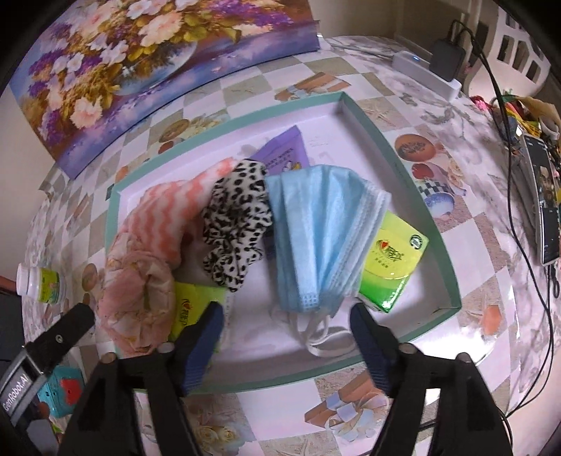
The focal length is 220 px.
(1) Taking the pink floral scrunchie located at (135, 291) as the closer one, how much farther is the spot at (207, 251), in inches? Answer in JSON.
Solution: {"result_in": 2.8}
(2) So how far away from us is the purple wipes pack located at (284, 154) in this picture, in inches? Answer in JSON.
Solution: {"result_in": 6.5}
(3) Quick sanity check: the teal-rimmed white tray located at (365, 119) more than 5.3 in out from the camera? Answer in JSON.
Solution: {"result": true}
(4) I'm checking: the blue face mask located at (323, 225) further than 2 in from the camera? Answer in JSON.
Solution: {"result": true}
